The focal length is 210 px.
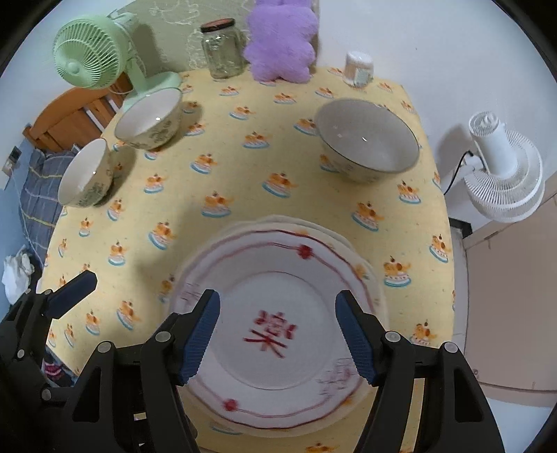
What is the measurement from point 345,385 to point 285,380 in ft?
0.181

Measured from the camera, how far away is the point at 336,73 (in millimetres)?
361

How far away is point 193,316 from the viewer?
0.088 meters

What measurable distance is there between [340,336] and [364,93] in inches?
16.71

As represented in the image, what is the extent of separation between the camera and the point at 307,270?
187 millimetres

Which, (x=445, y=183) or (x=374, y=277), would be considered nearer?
(x=374, y=277)

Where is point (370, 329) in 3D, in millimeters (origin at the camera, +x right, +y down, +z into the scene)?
(40, 38, 79)

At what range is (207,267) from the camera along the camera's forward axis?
0.180 meters

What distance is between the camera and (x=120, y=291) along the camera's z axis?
0.738 feet

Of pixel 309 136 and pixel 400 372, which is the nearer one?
pixel 400 372

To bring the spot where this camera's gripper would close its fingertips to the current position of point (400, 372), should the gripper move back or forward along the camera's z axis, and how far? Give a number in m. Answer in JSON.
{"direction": "back", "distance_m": 0.077}

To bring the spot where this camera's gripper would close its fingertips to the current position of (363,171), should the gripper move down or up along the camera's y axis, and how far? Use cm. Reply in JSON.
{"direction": "up", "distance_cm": 10.4}

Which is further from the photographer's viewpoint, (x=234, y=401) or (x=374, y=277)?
(x=374, y=277)

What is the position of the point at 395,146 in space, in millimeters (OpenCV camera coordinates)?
(150, -117, 224)

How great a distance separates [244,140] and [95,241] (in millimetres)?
287

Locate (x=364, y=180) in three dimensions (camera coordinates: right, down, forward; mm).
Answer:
(97, -64, 218)

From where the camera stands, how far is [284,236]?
0.607ft

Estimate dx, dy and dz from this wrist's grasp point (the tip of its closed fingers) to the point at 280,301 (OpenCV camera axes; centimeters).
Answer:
(0.2, 2.1, 6.2)

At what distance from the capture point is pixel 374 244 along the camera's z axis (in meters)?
0.232

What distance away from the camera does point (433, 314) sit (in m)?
0.199

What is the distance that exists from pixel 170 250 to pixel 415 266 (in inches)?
11.82

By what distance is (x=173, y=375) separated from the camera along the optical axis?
0.058 meters

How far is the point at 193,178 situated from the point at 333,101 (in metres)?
0.211

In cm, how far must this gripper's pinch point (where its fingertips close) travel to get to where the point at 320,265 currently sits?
6.4

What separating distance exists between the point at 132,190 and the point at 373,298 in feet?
1.160

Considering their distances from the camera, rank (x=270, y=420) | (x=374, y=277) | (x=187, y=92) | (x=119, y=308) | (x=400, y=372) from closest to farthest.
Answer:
(x=400, y=372)
(x=270, y=420)
(x=374, y=277)
(x=119, y=308)
(x=187, y=92)

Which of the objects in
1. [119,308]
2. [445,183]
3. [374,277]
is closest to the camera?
[374,277]
